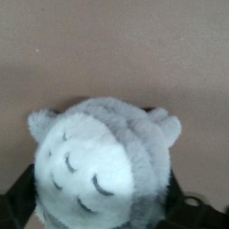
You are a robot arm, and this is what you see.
- wrist-cam gripper alignment to the grey plush toy at (100, 175): 0 in right, 1 in up.
